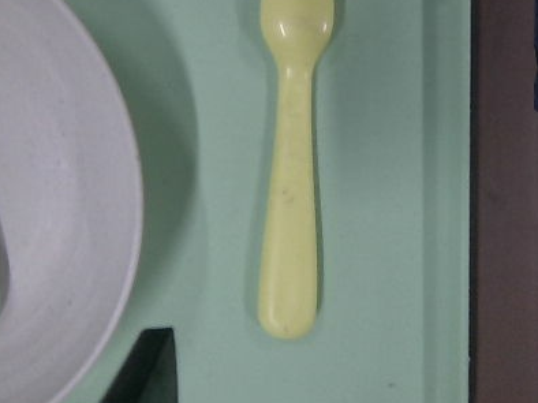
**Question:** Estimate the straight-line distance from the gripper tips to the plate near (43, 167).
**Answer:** About 137 mm.

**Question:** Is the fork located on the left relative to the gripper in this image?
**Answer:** Yes.

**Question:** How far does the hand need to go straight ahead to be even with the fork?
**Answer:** About 78 mm.

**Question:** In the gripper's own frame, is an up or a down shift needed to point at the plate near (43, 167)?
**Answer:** Up.

